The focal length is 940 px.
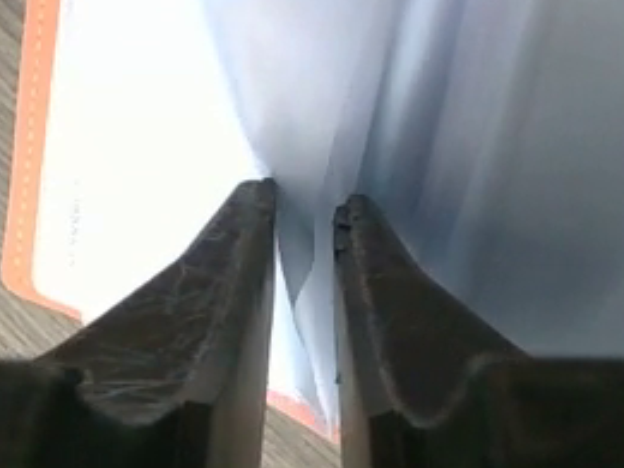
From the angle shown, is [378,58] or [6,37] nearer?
[378,58]

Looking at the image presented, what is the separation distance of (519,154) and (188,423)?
0.083m

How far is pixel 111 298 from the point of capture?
7.23 inches

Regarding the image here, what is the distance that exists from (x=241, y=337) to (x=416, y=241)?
57 mm

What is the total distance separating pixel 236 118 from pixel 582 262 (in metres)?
0.059

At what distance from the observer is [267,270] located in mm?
135

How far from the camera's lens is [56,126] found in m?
0.177

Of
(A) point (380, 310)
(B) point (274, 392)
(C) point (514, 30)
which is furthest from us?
(B) point (274, 392)

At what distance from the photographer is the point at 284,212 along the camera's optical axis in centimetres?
15.4

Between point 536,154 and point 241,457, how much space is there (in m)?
0.060

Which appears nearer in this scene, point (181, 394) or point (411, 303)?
point (181, 394)

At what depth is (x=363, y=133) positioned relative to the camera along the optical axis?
14.3 centimetres

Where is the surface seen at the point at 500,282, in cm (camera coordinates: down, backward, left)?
(0.7, -14.3, -2.8)

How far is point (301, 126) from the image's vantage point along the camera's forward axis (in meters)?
0.148

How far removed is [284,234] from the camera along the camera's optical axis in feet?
0.508

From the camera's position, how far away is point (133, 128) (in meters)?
0.166

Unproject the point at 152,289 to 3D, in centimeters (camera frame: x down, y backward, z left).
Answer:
(0.6, -10.3, 1.7)

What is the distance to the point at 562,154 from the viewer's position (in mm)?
131

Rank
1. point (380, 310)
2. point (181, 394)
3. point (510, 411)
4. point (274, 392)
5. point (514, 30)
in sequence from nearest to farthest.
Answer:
point (510, 411) < point (181, 394) < point (380, 310) < point (514, 30) < point (274, 392)

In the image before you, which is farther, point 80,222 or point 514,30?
point 80,222

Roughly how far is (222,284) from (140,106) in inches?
2.69

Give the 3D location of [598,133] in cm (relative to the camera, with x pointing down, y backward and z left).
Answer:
(-1.4, -12.8, -3.9)

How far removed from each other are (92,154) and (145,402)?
0.110 metres
